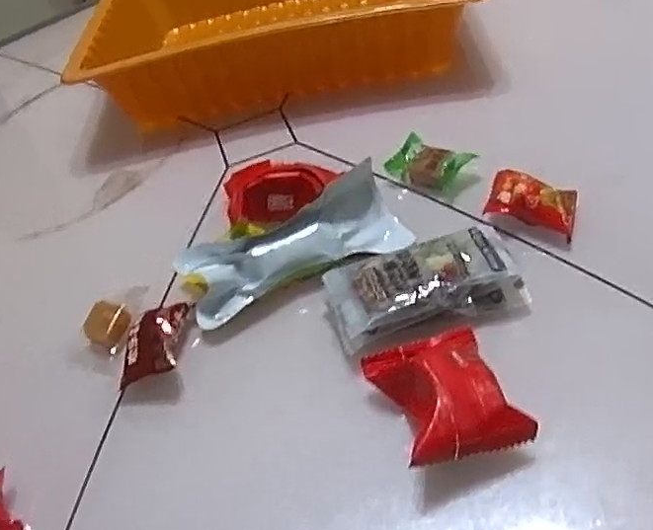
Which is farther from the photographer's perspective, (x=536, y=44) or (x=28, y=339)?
(x=536, y=44)

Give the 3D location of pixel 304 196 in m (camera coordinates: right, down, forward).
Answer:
(-0.011, -0.037, 0.394)

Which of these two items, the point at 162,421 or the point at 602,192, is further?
the point at 602,192

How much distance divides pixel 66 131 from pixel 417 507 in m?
0.410

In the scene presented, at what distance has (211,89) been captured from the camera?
19.13 inches

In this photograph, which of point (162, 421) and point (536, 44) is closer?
point (162, 421)

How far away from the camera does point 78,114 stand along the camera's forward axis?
0.558 m

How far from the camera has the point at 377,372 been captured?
0.992ft

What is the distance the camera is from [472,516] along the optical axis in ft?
0.882

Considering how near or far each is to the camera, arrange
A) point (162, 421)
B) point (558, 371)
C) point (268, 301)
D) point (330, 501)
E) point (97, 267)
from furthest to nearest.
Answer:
point (97, 267), point (268, 301), point (162, 421), point (558, 371), point (330, 501)

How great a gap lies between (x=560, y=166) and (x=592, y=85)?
3.59 inches

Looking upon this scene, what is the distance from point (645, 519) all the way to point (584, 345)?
0.284ft

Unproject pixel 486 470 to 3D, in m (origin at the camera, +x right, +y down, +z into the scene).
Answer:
(0.064, 0.081, 0.282)

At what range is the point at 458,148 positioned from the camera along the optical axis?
427mm

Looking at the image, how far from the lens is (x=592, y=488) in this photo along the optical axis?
0.267 m

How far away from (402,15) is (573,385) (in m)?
0.256

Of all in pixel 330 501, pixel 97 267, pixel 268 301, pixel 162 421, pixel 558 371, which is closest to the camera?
pixel 330 501

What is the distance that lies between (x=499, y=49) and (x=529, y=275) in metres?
0.220

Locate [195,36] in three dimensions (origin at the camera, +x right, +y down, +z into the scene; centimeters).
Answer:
(-11.0, -19.9, 60.6)

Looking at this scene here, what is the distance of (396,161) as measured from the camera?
0.404 meters

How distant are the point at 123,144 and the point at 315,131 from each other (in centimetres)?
14.1

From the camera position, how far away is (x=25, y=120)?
0.578 meters

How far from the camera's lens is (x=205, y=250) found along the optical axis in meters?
0.364
